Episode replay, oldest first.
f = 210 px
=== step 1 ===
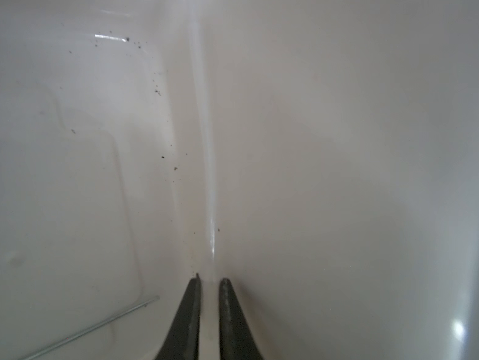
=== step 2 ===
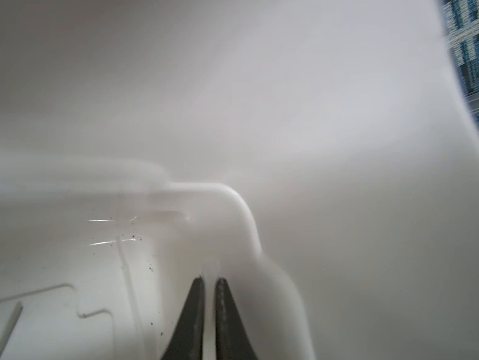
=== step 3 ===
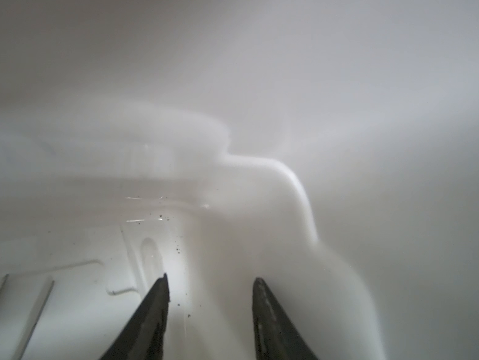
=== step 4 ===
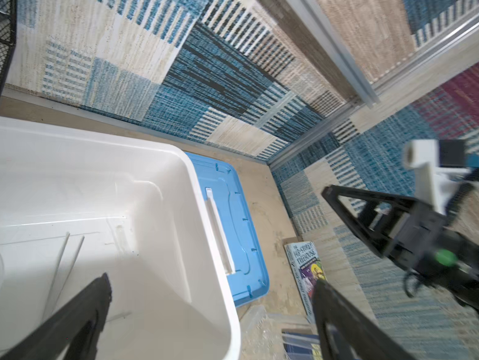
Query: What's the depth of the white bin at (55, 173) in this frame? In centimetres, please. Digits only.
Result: 20.5
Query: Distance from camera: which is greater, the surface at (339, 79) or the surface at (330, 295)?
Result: surface at (339, 79)
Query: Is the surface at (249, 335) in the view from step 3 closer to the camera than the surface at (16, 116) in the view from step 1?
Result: no
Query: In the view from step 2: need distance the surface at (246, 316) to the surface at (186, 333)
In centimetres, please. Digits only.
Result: 5.1
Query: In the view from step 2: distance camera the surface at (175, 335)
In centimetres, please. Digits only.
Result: 6.2
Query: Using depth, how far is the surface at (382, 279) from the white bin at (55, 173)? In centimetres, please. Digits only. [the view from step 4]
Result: 78.0
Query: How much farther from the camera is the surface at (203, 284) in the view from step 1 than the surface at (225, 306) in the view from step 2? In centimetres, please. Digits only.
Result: 2.1
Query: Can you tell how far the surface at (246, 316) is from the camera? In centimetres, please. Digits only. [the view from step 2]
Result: 10.6
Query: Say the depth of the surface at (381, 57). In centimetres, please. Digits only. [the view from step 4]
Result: 58.4
